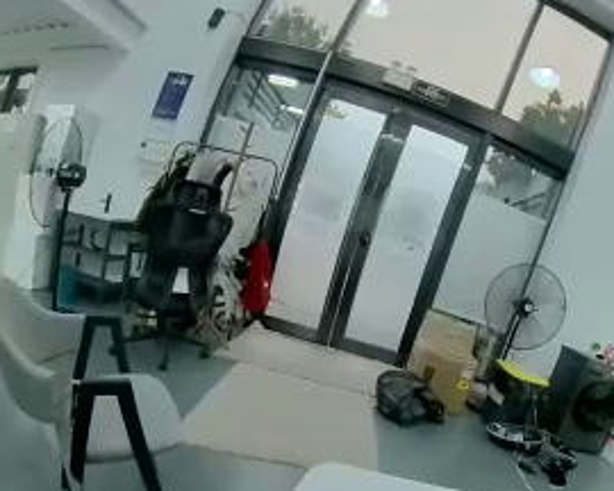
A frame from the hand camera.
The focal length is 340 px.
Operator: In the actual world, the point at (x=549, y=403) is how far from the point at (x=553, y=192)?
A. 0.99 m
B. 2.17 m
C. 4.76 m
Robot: B
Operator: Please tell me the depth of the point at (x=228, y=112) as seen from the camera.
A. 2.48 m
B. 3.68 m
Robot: B
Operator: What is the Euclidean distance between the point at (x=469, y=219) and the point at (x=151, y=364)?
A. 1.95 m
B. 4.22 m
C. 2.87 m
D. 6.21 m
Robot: C
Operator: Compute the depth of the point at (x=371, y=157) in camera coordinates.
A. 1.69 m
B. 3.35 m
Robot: B
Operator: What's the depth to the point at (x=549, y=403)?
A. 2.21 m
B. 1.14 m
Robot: A
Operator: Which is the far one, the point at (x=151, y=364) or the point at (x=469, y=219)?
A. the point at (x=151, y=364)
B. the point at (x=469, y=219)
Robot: B
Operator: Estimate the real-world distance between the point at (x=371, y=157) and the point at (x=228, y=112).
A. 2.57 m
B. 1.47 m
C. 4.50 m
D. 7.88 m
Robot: B
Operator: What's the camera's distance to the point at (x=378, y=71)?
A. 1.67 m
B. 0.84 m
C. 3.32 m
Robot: C
